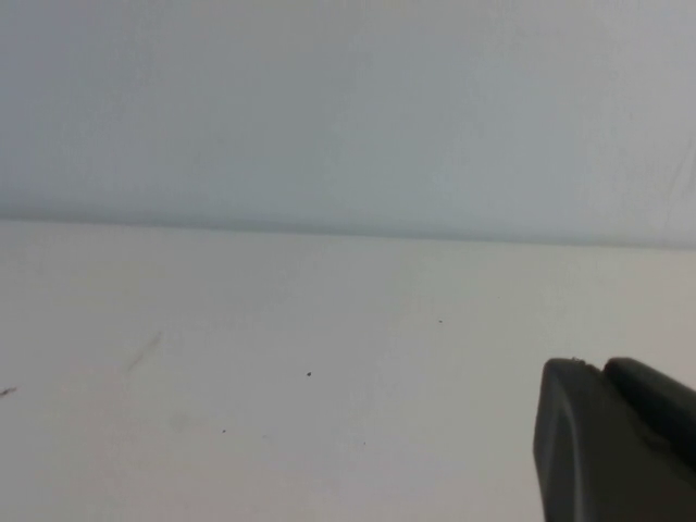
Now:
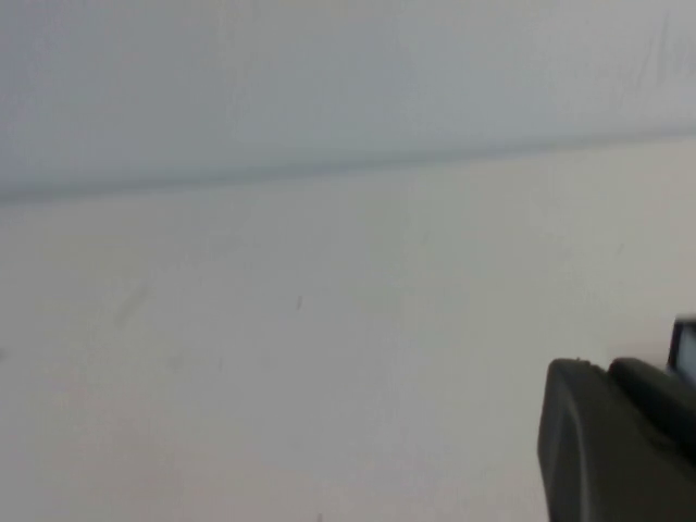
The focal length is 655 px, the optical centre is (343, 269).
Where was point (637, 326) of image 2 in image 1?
hidden
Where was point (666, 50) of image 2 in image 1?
out of view
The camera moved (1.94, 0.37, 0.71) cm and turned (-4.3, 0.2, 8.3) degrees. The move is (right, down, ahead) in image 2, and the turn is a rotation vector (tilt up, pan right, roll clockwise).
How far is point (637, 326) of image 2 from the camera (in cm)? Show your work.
Same point in image 1: hidden, so can't triangulate
Depth by eye ≈ 37.9 cm
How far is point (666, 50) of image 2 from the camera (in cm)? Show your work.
Same point in image 1: out of view, so can't triangulate
Depth by eye ≈ 61.0 cm
